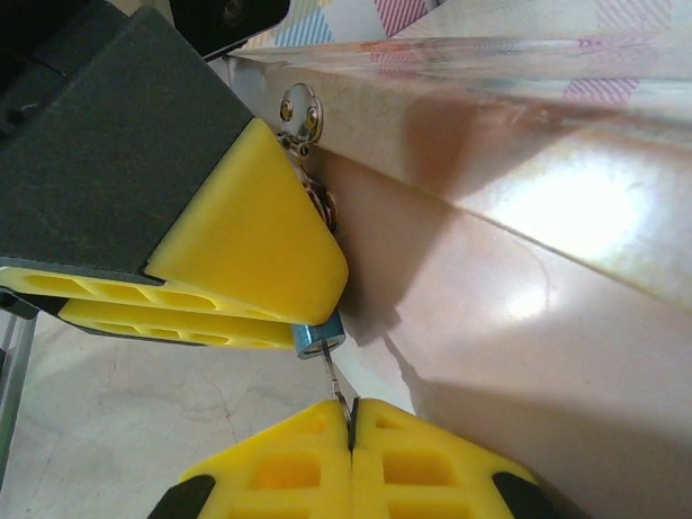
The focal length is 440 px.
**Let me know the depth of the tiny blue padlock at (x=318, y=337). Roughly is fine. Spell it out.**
ninety-nine millimetres

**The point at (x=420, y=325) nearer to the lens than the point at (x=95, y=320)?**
yep

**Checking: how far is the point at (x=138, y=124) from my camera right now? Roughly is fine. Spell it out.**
seventy-four millimetres

